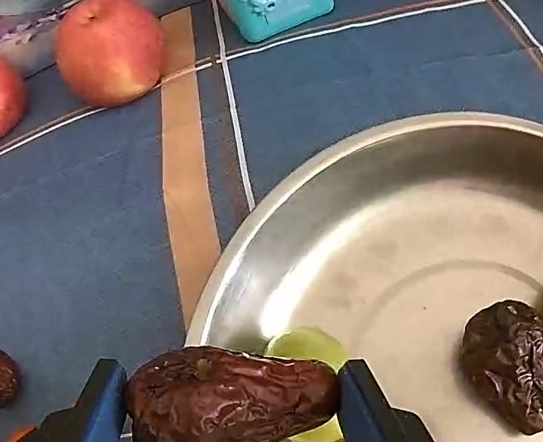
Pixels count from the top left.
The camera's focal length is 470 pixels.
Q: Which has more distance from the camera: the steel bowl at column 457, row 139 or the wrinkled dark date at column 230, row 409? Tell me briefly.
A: The steel bowl sits farther back.
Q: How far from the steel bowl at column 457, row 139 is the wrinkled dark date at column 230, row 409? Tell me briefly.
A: They're about 0.161 m apart.
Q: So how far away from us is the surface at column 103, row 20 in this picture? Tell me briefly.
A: That's 0.260 m.
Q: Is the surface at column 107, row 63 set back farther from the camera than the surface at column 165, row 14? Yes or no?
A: No
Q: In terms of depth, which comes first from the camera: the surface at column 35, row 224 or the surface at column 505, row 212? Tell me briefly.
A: The surface at column 505, row 212 is nearer the lens.
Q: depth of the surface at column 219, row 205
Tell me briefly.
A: The camera is 0.237 m from the surface at column 219, row 205.
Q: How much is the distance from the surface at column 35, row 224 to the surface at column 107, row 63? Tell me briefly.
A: About 0.113 m.
